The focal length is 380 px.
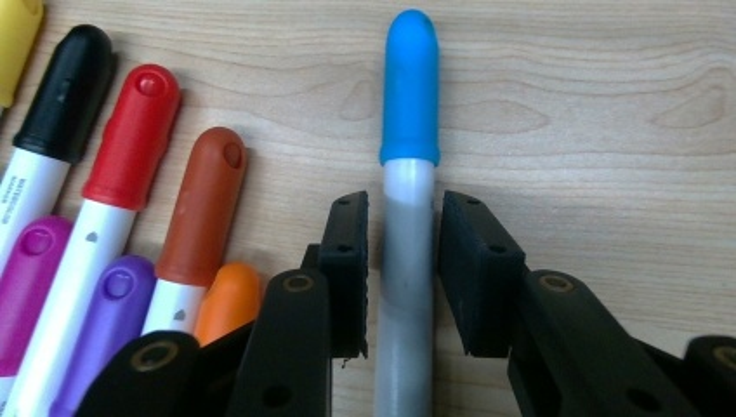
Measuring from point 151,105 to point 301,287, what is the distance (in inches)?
3.41

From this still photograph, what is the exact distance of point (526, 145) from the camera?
113 millimetres

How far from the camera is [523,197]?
0.110 meters

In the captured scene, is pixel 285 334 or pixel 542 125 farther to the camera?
pixel 542 125

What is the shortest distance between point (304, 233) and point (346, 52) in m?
0.062

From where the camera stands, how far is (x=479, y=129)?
11.5 cm

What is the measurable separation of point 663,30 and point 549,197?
2.44 inches

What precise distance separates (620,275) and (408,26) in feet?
0.290

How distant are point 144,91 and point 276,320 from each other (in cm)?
9.7

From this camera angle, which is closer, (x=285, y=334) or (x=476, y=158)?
(x=285, y=334)

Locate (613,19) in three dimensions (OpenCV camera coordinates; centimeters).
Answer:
(7.6, -5.8, 11.5)

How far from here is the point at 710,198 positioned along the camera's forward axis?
0.104 meters

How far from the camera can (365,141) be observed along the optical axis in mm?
120

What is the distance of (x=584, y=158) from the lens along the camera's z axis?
4.32 inches

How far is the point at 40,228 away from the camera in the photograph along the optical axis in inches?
4.52

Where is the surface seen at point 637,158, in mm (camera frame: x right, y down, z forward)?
(78, -15, 108)

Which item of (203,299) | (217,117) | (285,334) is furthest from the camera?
(217,117)

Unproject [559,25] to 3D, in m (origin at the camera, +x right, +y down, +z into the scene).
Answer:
(0.061, -0.058, 0.117)

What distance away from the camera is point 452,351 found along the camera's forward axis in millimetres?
106

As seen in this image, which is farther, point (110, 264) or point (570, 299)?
point (110, 264)

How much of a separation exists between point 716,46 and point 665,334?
0.278 feet

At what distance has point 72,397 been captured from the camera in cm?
10.4

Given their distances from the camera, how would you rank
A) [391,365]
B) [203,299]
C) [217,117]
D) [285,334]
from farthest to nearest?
[217,117] → [203,299] → [391,365] → [285,334]
